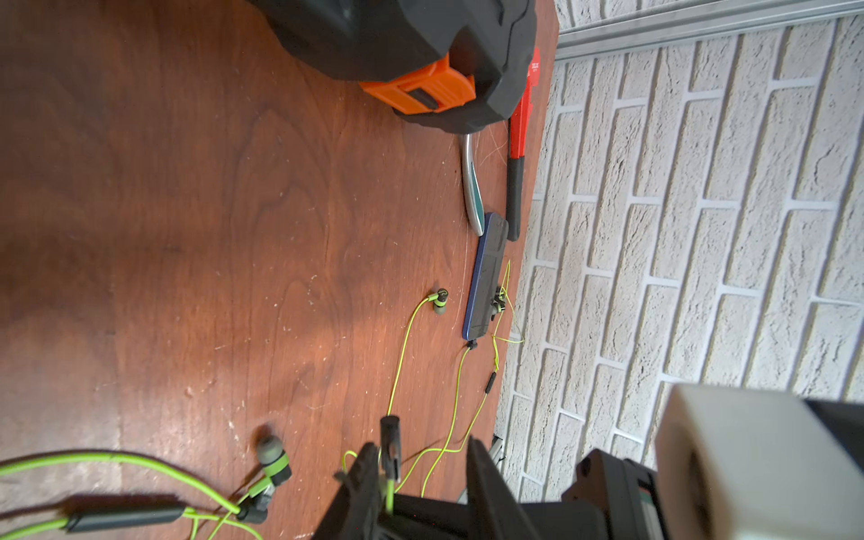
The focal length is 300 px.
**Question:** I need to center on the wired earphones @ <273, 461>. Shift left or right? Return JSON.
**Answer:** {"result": "left"}

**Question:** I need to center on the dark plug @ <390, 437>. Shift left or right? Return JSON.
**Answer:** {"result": "left"}

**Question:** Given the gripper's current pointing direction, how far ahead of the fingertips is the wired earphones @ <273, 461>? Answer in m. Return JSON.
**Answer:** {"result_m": 0.037}

